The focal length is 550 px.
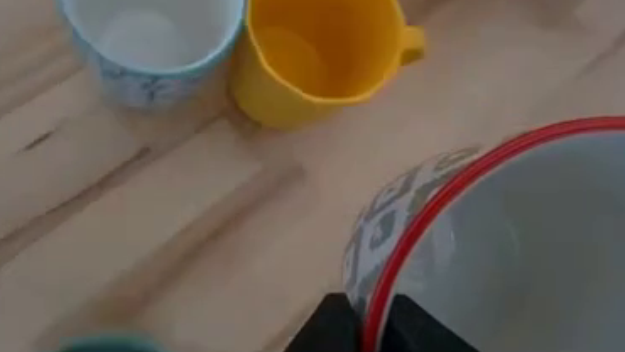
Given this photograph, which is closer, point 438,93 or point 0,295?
point 0,295

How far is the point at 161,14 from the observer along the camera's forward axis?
0.354 meters

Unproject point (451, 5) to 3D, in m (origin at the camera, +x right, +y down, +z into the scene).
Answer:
(0.109, -0.131, 0.438)

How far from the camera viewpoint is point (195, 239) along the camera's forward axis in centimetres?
34.9

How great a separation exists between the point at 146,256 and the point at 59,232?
51 mm

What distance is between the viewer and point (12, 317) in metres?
0.309

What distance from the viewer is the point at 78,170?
332 millimetres

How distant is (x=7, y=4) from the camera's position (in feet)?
1.088

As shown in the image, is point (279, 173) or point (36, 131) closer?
point (36, 131)

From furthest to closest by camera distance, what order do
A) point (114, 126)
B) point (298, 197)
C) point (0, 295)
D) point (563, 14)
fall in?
point (563, 14), point (298, 197), point (114, 126), point (0, 295)

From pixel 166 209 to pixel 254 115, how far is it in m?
0.082

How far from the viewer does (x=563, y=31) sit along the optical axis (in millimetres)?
476

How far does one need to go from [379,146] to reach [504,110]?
0.118 m

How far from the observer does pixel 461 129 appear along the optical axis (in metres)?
0.427

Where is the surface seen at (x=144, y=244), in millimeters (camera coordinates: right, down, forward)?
(-104, 43, 338)

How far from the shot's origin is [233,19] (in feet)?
0.868

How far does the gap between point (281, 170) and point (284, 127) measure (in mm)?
29

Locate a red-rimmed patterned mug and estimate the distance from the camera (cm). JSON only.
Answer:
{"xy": [602, 298], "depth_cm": 13.6}
